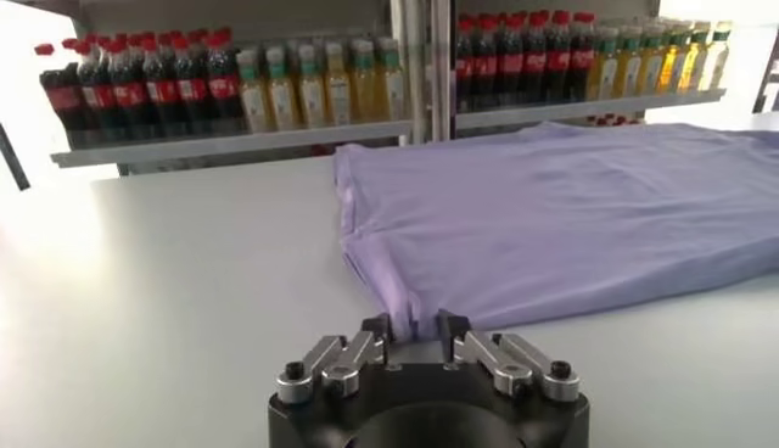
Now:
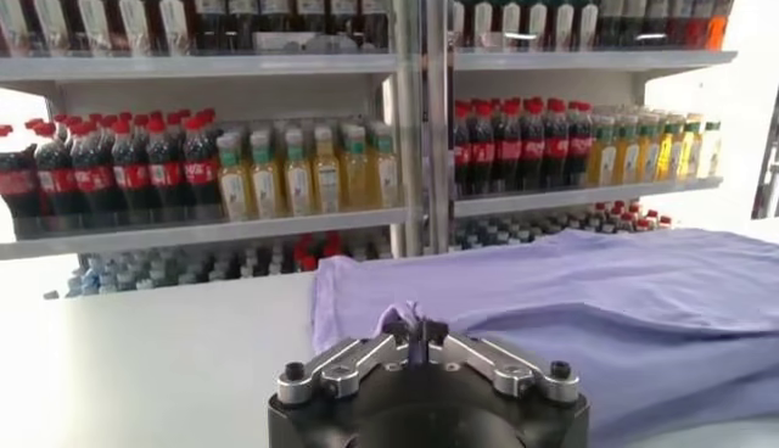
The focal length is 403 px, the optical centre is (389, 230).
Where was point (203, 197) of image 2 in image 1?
[227, 111]
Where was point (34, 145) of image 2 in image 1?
[74, 63]
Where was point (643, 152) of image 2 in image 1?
[645, 65]
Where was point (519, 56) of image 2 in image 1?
out of view
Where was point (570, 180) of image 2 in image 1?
[570, 94]
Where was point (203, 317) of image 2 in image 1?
[245, 183]
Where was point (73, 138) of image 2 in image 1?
[108, 56]
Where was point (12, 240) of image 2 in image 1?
[67, 150]
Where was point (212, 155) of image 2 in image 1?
[232, 71]
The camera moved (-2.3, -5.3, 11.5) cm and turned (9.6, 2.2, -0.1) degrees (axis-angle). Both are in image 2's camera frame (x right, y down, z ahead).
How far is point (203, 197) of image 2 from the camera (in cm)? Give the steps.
Match in image 1: (227, 111)
Lens distortion: small
Corrected for the turn = (227, 111) rotated by (-9.6, -2.2, 0.1) degrees = (215, 180)
Parallax in y = 180 - 197 = -17 px
Pixels from centre = 180 - 230 = -50 px
Depth = (focal length × move down - pixels from centre × move ahead) / parallax = (403 × (-5.3) - (-50) × 11.5) / (-17) = (-2135.9 - (-575)) / (-17) = -1560.9 / (-17) = 91.8 cm
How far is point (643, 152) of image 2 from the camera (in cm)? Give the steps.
Match in image 1: (645, 65)
Lens distortion: small
Corrected for the turn = (645, 65) rotated by (-9.6, -2.2, 0.1) degrees = (612, 143)
Parallax in x = 612 - 643 = -31 px
Pixels from centre = 612 - 389 = 223 px
Depth = (focal length × move right - pixels from centre × move ahead) / parallax = (403 × (-2.3) - 223 × 11.5) / (-31) = (-926.9 - 2564.5) / (-31) = -3491.4 / (-31) = 112.6 cm
